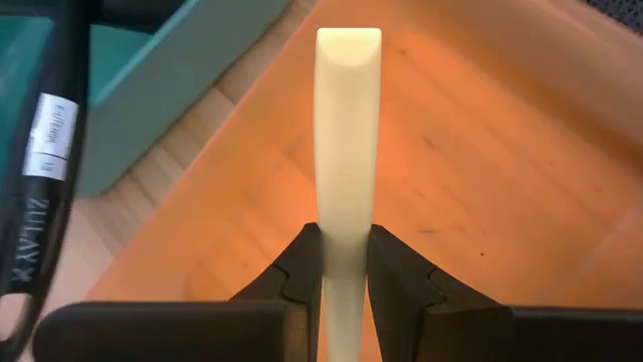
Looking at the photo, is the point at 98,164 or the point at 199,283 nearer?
the point at 98,164

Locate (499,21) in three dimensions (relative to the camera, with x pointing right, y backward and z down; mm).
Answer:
(87, -154, -77)

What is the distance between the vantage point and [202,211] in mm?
216

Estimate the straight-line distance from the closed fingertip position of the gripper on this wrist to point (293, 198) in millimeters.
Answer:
101

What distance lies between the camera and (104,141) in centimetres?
18.0

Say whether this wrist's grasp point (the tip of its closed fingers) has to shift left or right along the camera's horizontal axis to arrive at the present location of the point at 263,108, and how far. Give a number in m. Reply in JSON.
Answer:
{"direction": "left", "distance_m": 0.041}

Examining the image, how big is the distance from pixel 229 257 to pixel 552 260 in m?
0.189

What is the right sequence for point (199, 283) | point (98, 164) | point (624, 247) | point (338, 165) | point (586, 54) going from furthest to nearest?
point (199, 283) → point (98, 164) → point (624, 247) → point (586, 54) → point (338, 165)

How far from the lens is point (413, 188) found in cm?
19.2

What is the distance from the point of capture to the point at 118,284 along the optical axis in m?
0.223

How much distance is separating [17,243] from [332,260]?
0.376 ft

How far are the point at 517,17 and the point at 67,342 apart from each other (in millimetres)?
184

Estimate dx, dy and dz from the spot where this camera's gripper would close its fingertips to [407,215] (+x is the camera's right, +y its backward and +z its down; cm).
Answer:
(4.2, -8.2, 0.1)

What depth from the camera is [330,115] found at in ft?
0.301

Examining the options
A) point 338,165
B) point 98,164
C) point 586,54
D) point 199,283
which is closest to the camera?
point 338,165

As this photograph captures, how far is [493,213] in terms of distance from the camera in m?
0.181

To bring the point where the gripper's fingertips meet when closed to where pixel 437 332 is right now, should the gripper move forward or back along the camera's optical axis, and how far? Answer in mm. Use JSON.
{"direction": "back", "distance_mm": 53}

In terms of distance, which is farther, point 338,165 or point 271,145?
point 271,145

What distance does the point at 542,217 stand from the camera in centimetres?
17.6

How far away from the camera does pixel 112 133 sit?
17.9 centimetres

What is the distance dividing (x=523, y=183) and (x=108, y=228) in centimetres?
27.7

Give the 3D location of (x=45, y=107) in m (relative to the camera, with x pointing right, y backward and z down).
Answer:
(-0.116, -0.137, -0.032)

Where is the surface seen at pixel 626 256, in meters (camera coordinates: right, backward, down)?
(0.156, -0.163, 0.037)

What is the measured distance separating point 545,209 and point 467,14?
4.39 inches

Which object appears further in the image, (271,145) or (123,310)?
(271,145)

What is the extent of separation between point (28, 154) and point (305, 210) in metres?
0.135

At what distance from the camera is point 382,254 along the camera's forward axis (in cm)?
8.4
